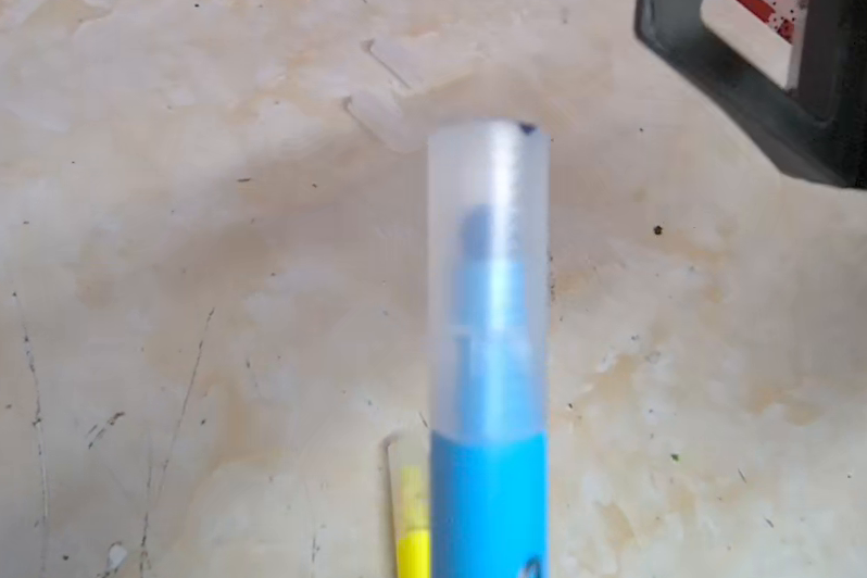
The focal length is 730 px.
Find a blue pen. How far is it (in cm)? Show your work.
Location: (490, 159)
Endpoints: (432, 500), (545, 500)
Span in the image = 545 - 432 = 113 px
Real span ≈ 1.3 cm
Depth = focal length · real span / span in the image = 730 · 1.3 / 113 = 8.4 cm
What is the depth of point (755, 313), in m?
0.42
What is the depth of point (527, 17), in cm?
53.7
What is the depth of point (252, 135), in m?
0.38
